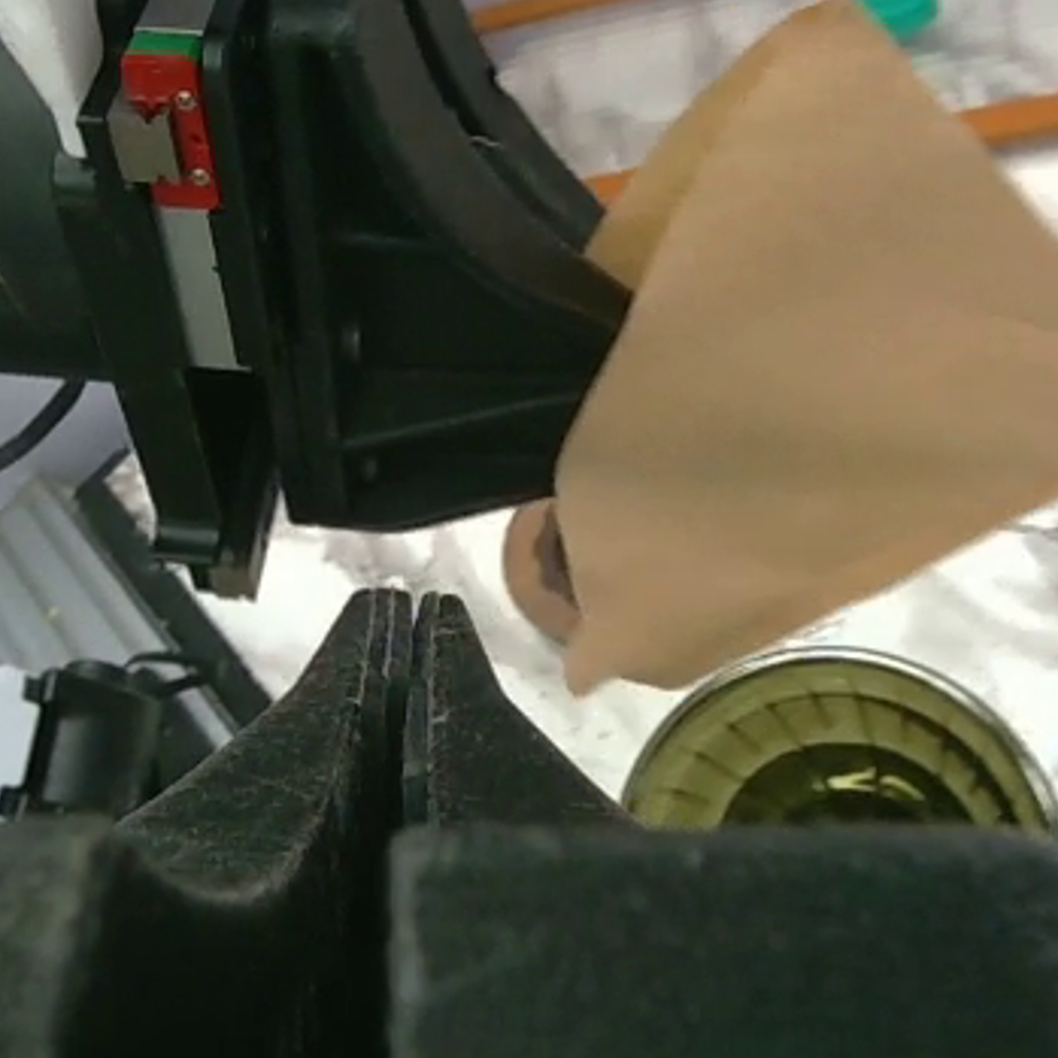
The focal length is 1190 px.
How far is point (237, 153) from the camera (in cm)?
12.9
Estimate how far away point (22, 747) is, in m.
0.477
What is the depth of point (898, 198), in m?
0.153
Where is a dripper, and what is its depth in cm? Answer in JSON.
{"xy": [847, 750], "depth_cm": 31.7}
